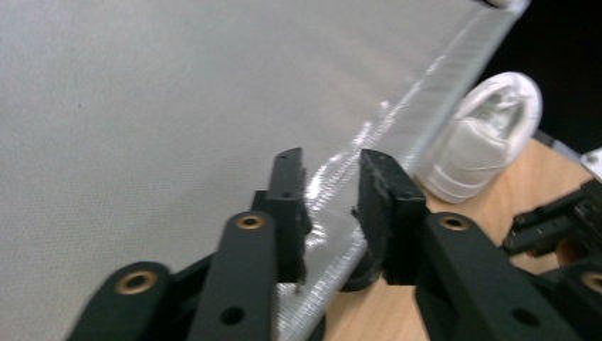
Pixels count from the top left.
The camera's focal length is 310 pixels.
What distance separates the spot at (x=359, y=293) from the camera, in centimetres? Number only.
30.3
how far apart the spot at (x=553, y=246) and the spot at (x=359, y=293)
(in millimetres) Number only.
167
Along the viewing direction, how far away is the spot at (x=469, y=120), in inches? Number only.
12.7
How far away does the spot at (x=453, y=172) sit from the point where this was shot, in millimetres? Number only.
344
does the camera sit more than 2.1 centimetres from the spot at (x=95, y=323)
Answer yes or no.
yes
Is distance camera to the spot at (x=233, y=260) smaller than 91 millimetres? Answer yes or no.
yes
